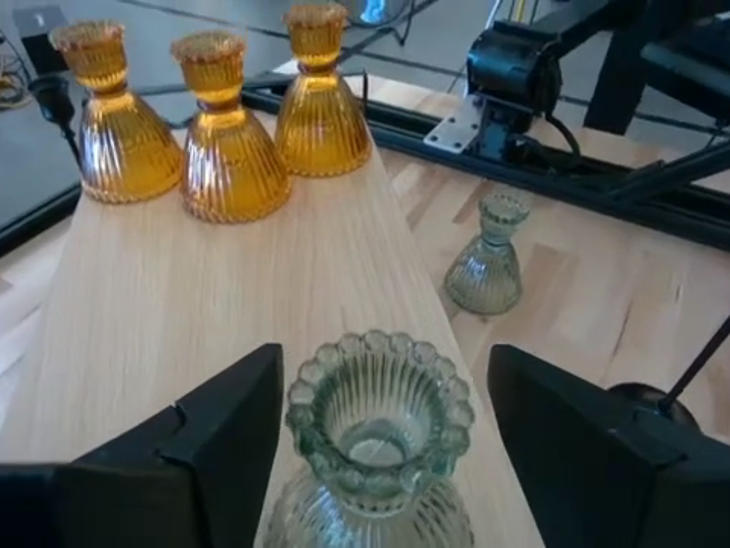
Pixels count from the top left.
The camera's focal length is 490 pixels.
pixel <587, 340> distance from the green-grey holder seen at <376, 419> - 36.3 centimetres.
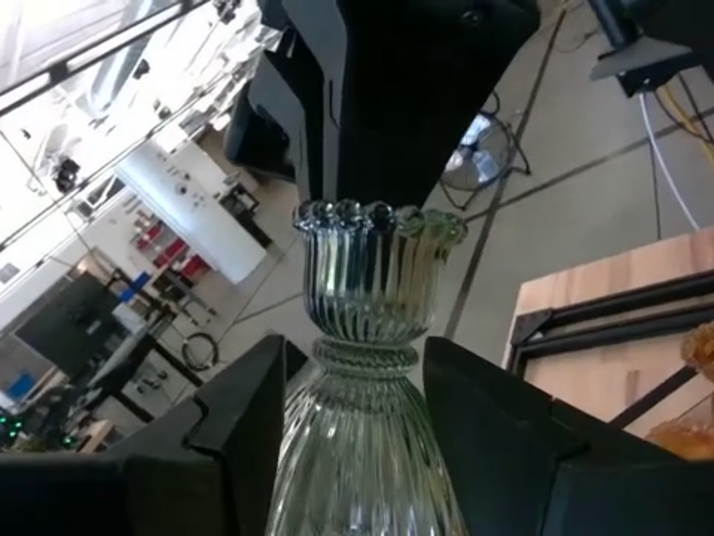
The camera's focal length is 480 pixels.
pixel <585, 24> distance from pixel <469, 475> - 566.4 centimetres.
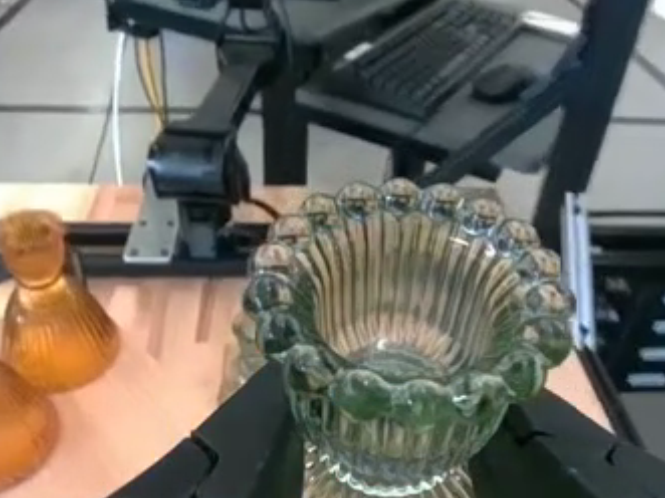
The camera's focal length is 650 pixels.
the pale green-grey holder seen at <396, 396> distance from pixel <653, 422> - 176.3 centimetres.
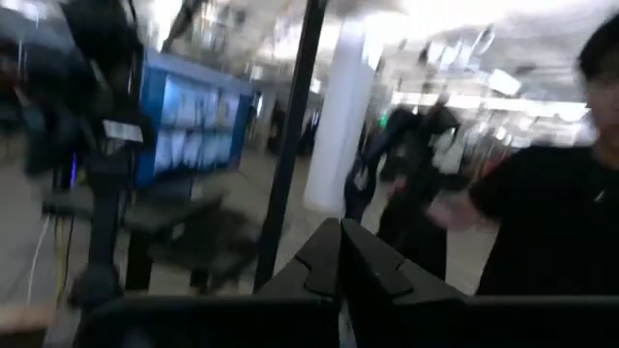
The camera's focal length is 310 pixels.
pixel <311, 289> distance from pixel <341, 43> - 356.6 centimetres.
